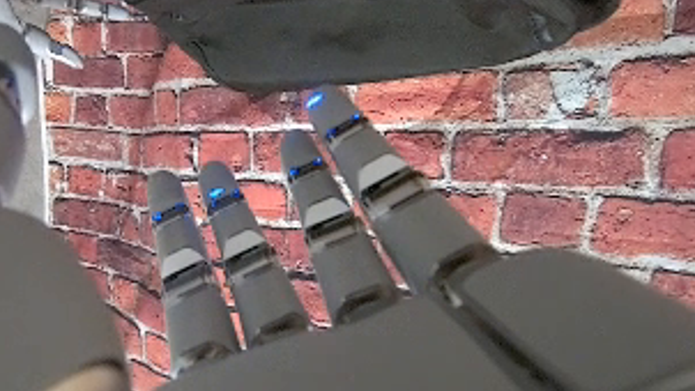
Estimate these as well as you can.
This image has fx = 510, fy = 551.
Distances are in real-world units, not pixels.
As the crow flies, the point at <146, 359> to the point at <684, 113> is 0.834 m.
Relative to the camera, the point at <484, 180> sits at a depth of 0.699 m.
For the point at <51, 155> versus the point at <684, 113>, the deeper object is the point at <51, 155>.
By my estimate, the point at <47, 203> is 1.011 m from the camera.
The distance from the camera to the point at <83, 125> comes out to 0.969 m.
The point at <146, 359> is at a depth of 0.896 m.
